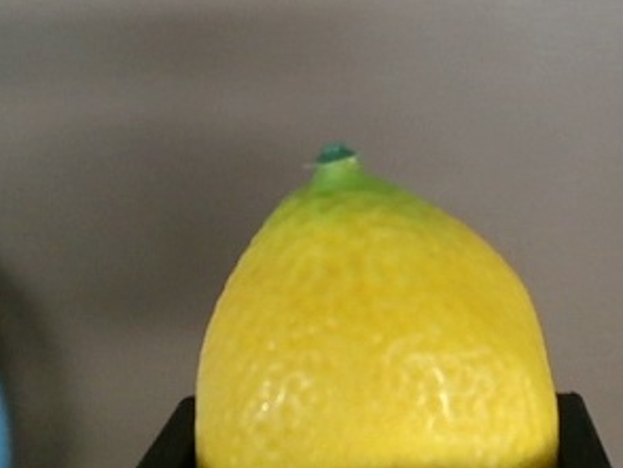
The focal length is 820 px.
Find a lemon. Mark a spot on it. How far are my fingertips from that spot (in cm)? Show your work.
Where the fingertips would meet: pixel (383, 424), depth ≈ 16.4 cm
Lemon: pixel (378, 420), depth ≈ 11.2 cm
Ahead = object depth - fingertip depth = 11.2 - 16.4 = -5.2 cm
Right of the fingertips ≈ 0.3 cm
Down from the fingertips ≈ -2.0 cm
Distance = √(ahead² + right² + down²) = √((-5.2)² + 0.3² + (-2.0)²) = 5.6 cm
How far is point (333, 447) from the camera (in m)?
0.11
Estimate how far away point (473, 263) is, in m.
0.13
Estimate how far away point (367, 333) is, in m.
0.12
